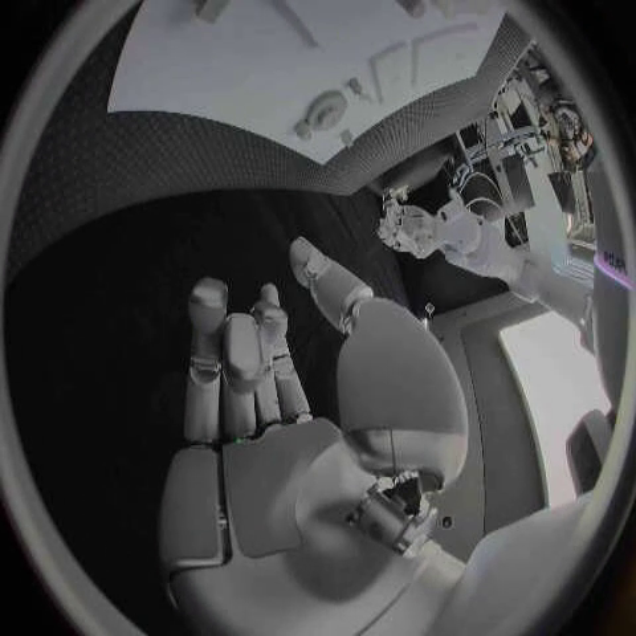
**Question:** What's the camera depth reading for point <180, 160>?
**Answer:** About 5.6 inches.

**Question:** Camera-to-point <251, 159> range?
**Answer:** About 8.8 inches.

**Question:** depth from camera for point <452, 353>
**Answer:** About 85.0 inches.

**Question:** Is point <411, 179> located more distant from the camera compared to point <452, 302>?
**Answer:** No.

